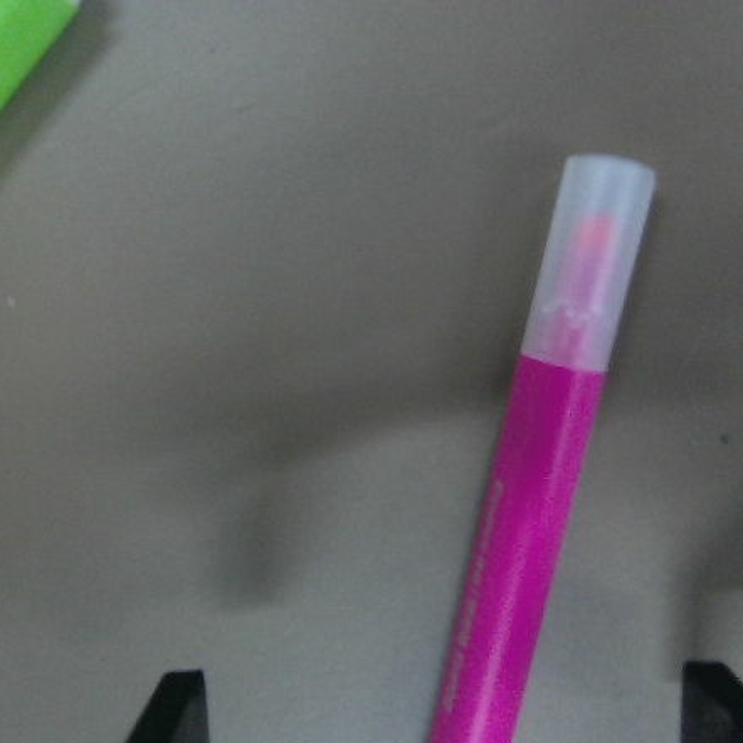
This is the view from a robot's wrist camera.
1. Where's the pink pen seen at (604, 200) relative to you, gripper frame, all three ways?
right by 2.5 centimetres, up by 9.4 centimetres, back by 2.0 centimetres
